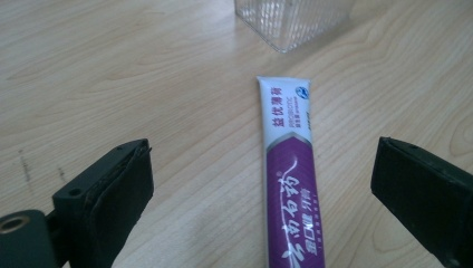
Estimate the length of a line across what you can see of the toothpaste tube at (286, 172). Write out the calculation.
Physical span ≈ 3.2 cm
Opposite edges: (265, 173), (314, 171)
Span in the image = √((314 − 265)² + (173 − 171)²) = 49 px
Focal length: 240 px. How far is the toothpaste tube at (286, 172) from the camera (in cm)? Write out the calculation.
Distance = focal length × physical span ÷ span in the image = 240 × 3.2 ÷ 49 = 15.7 cm
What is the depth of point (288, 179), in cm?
15.1
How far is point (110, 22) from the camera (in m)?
0.25
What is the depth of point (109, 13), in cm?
25.9
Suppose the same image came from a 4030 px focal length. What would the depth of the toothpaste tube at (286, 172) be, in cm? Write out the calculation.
Distance = focal length × physical span ÷ span in the image = 4030 × 3.2 ÷ 49 = 263.2 cm
